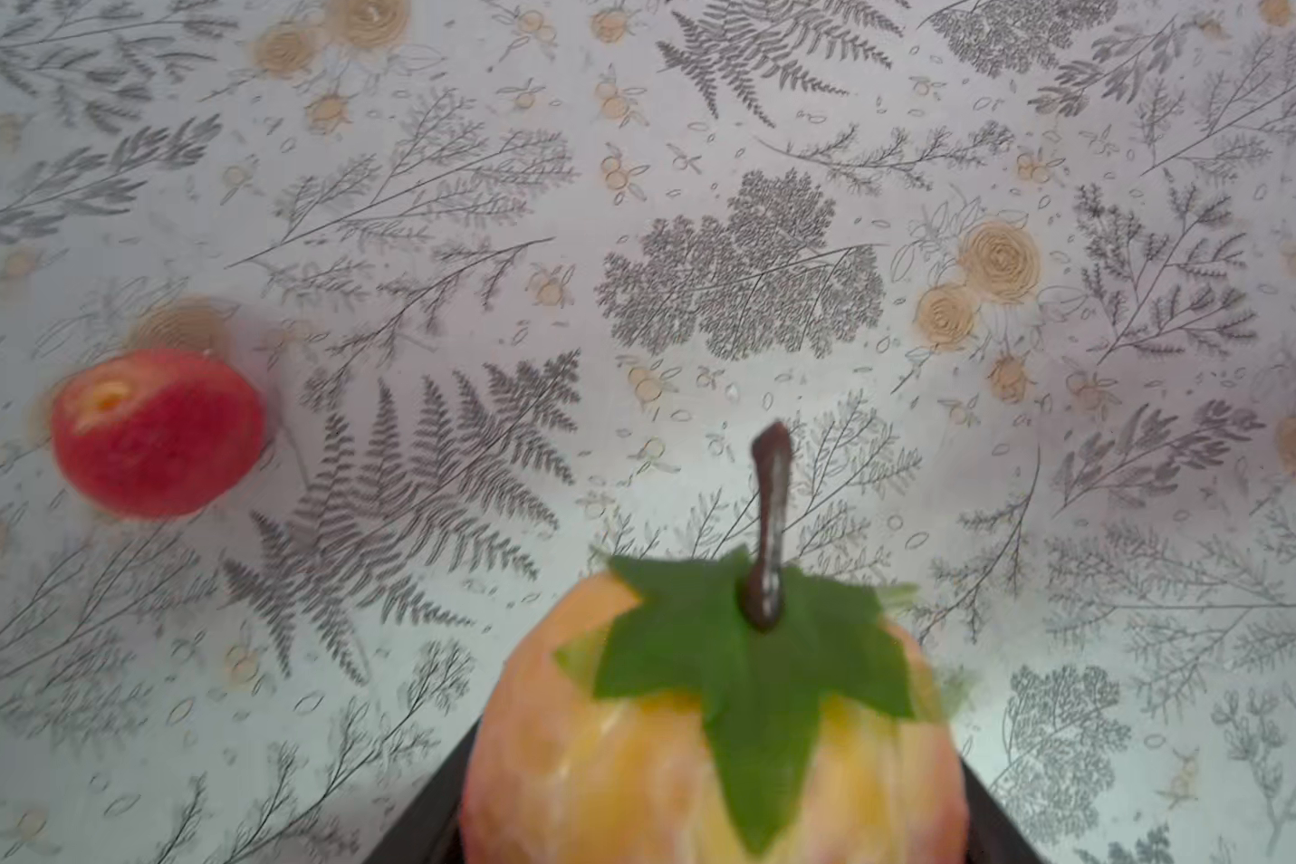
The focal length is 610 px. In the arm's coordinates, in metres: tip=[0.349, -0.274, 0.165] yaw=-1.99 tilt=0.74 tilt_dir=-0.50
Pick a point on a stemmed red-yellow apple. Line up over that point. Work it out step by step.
Stemmed red-yellow apple: pixel (661, 782)
Where the gripper would land: (708, 723)
Error right in the image ≈ -0.007 m
Error up in the image ≈ 0.003 m
Image right, in the arm's axes = (cos(yaw), sin(yaw)) = (cos(-1.99), sin(-1.99)) = (-0.407, -0.913)
Image up, in the arm's axes = (-sin(yaw), cos(yaw)) = (0.913, -0.407)
Move = error right · image right + error up · image up = -0.007 · (-0.407, -0.913) + 0.003 · (0.913, -0.407) = (0.006, 0.005) m
Goal = tip + move = (0.349, -0.274) + (0.006, 0.005) = (0.355, -0.269) m
Distance to move = √(0.006² + 0.005²) = 0.008 m
Lined up before the move (within 0.02 m)? 0.008 < 0.02, so yes
